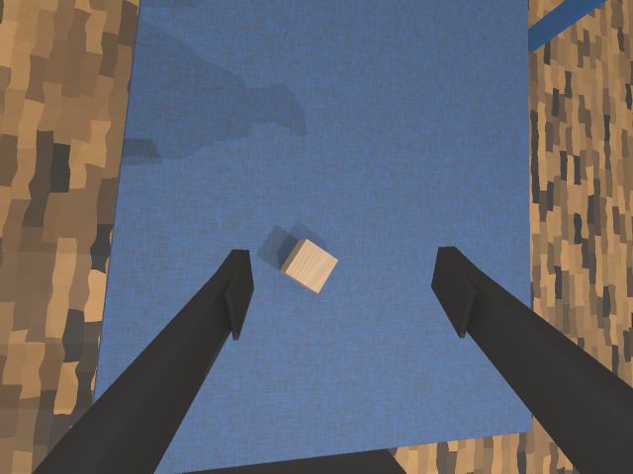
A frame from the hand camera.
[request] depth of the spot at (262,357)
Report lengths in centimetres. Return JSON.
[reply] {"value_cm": 35.1}
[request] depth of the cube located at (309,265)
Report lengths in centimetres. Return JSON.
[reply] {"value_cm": 32.9}
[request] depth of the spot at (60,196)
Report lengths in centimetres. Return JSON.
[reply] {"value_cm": 106.8}
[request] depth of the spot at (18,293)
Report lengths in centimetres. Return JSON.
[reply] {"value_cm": 101.5}
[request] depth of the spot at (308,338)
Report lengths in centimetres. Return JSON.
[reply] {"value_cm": 36.7}
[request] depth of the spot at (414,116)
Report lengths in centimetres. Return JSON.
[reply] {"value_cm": 43.2}
